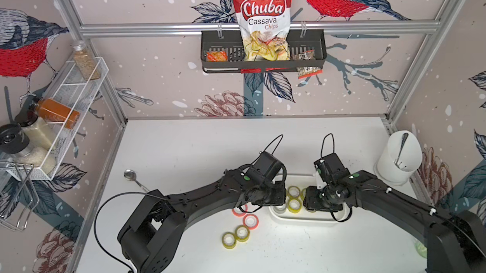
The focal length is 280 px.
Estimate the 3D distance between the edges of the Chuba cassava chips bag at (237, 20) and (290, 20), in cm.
15.9
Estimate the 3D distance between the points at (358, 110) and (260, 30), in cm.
64.0
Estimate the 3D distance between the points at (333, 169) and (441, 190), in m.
0.532
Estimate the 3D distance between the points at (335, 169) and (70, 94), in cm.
80.5
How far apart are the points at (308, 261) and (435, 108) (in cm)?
69.1
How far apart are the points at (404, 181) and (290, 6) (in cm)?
70.9
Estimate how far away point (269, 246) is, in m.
0.873
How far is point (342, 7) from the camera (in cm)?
93.3
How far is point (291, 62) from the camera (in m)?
0.923
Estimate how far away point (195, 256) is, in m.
0.860
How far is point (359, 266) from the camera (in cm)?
83.2
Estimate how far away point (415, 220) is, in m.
0.498
